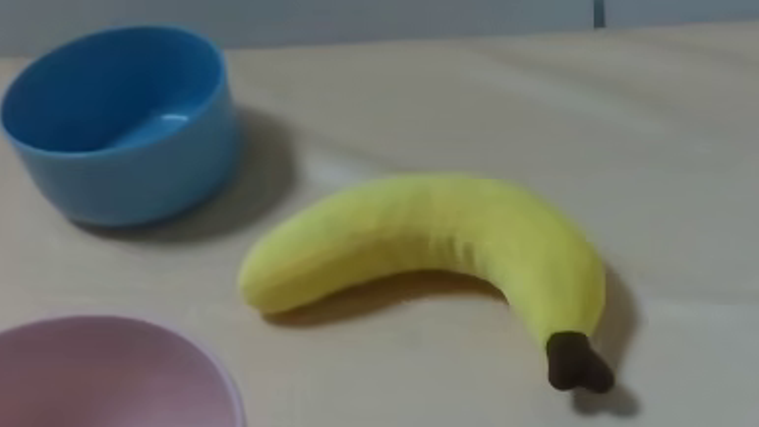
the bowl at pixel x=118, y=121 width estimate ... 100 mm
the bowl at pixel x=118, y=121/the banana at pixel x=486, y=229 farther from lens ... the bowl
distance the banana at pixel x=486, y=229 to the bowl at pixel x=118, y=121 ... 245 mm
